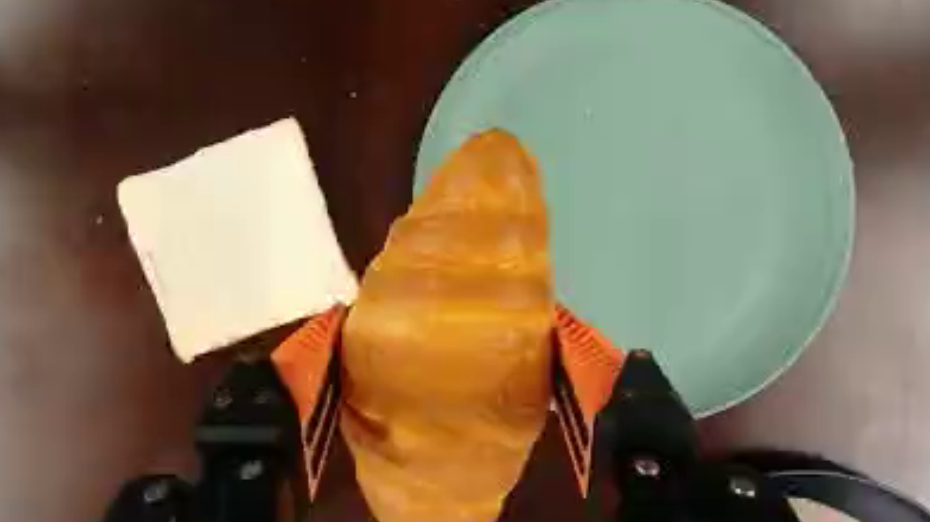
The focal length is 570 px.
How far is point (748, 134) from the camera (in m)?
0.340
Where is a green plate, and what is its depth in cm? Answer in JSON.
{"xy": [689, 148], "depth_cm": 34.1}
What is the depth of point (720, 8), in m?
0.332
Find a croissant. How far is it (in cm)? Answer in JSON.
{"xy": [451, 321], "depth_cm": 14.9}
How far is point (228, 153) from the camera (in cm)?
32.6
